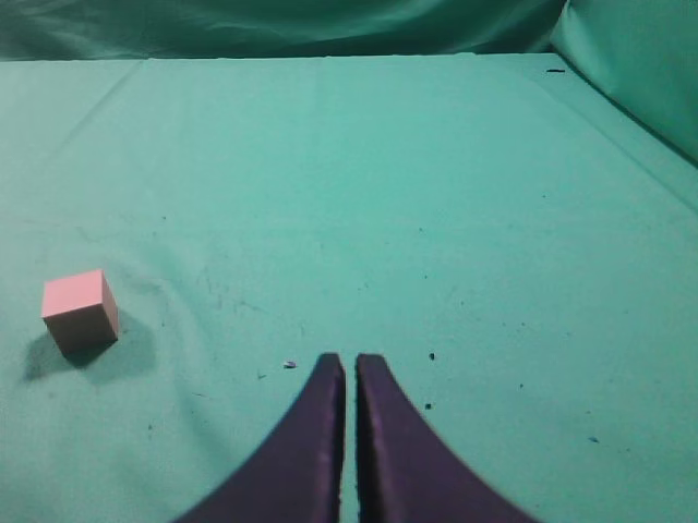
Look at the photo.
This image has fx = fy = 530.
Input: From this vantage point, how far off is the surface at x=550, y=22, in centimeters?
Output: It's roughly 65.5 centimeters from the lens.
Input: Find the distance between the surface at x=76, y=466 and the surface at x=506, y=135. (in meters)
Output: I'd say 0.421 meters.
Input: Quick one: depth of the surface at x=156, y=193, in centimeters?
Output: 43.0 centimeters, roughly.
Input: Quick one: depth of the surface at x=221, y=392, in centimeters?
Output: 27.7 centimeters or so.
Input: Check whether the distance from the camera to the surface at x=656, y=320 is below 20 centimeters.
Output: No
